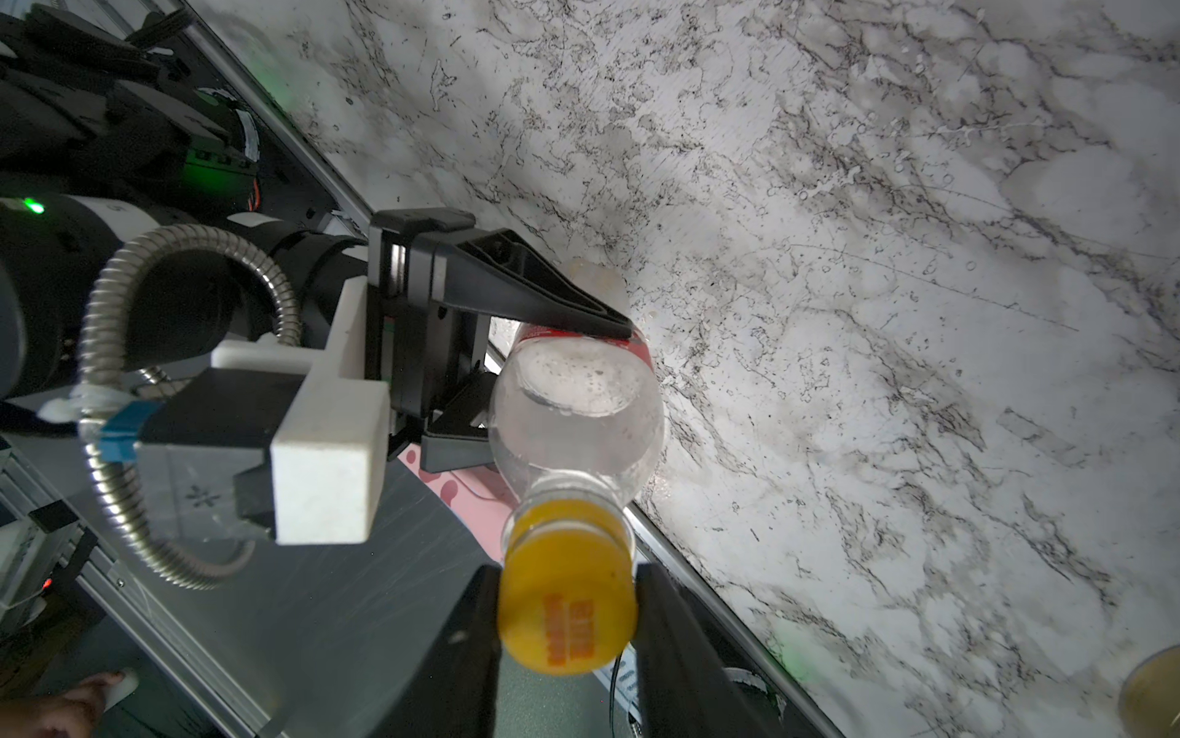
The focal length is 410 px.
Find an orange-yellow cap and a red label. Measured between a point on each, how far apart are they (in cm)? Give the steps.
Orange-yellow cap: at (567, 588), depth ≈ 7.8 cm
Red label: at (530, 331), depth ≈ 16.2 cm
Offset across the image ≈ 5.3 cm
Depth offset = 16.2 - 7.8 = 8.4 cm
Straight-line distance = sqrt(offset across the image^2 + depth offset^2) = sqrt(5.3^2 + 8.4^2) = 9.9 cm
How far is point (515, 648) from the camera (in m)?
0.080
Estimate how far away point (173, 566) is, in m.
0.120
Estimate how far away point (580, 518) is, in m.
0.085
